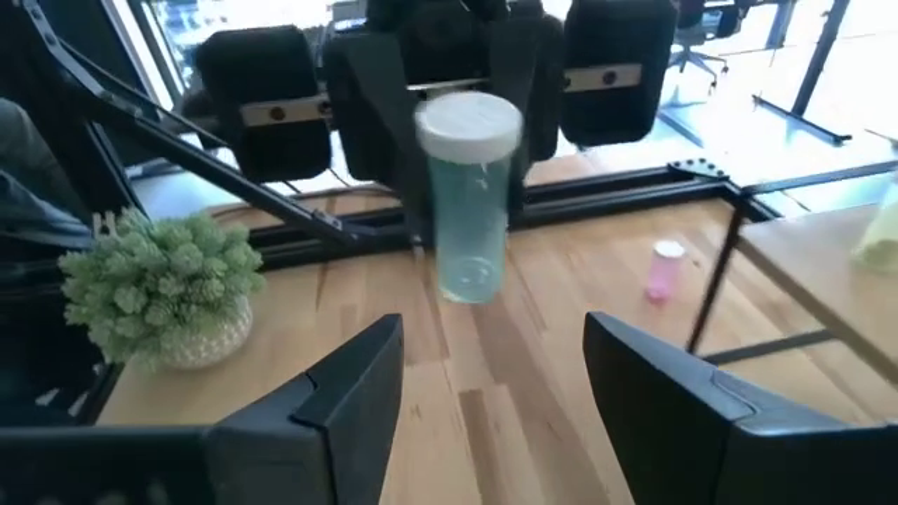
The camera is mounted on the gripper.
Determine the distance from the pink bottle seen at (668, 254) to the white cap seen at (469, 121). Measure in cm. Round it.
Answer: 38 centimetres.
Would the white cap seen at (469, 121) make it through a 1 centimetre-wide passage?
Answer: No.
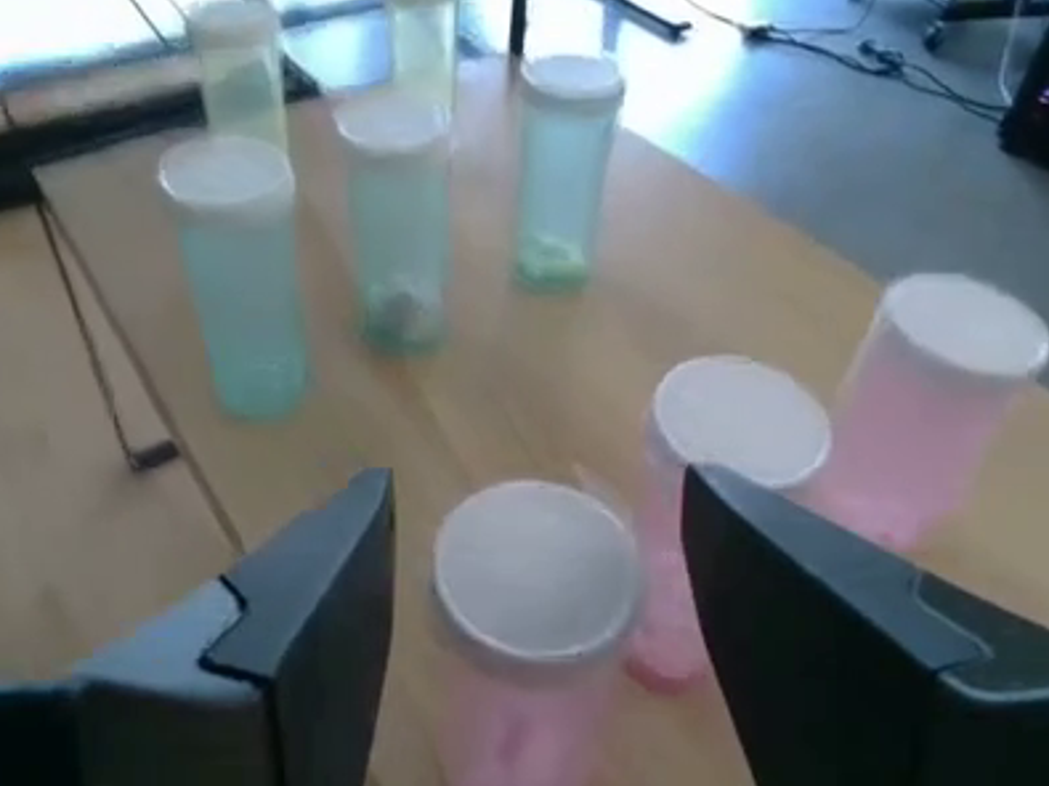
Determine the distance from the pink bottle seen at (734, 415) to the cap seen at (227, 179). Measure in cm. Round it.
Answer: 11 centimetres.
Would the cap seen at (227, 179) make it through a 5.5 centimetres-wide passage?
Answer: Yes.
